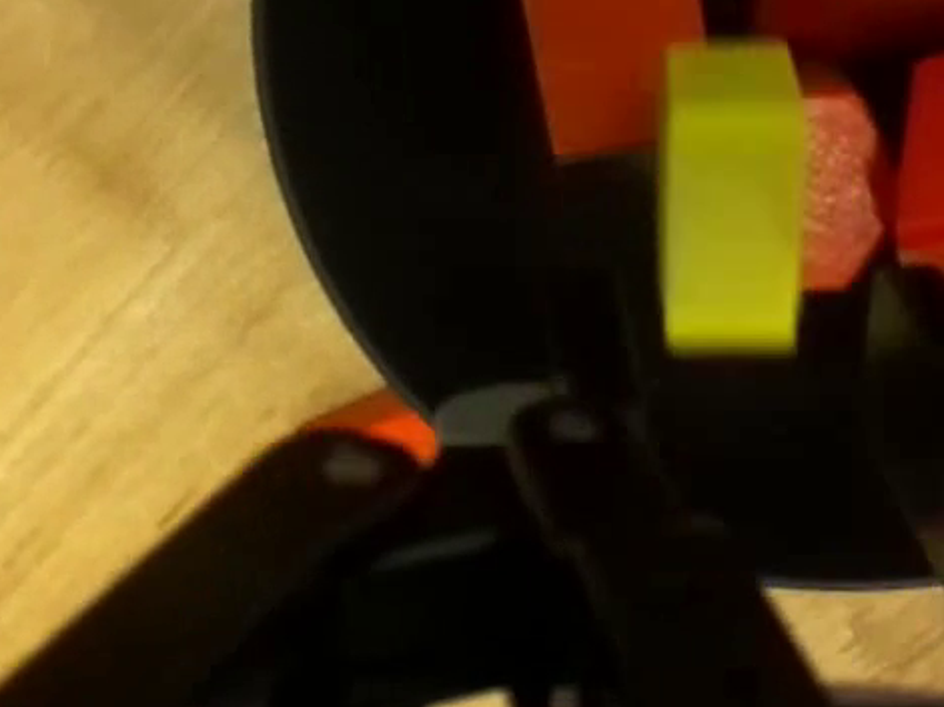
Suppose a haze effect is added that grows stronger toward the bottom of the picture; which of the yellow-green block at 734,147 or the red cubic block at 610,1 looks hazier?
Answer:
the yellow-green block
Plotting raw top-origin pixel (x, y) centers on a standard y-up chart, which point sits nearer the chart's top, the red cubic block at 610,1 or the yellow-green block at 734,147?
Answer:
the yellow-green block
If the yellow-green block at 734,147 must end up exactly halfway across the photo, which way does it travel, right or left?
Answer:
left
